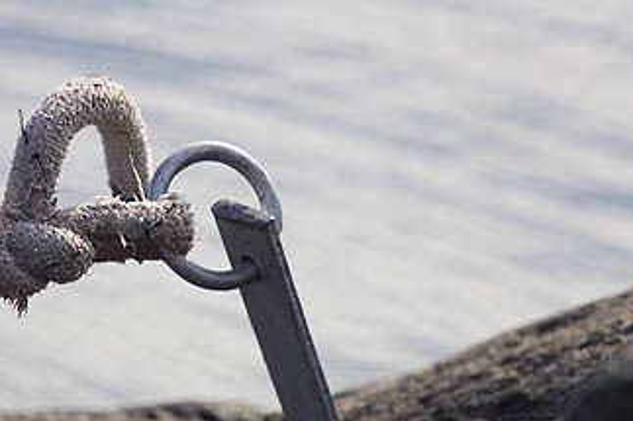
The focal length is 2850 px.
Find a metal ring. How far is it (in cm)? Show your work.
Position in the image: (259, 192)
Edges: (212, 141), (224, 288)
Size in the image = sqrt((224 - 212)^2 + (288 - 141)^2) = 147 px
Actual size ≈ 6.9 cm
Depth = focal length * actual size / size in the image = 2850 * 6.9 / 147 = 133.8 cm
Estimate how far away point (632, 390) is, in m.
0.874
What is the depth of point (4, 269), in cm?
127.1
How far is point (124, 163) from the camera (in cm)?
135.3
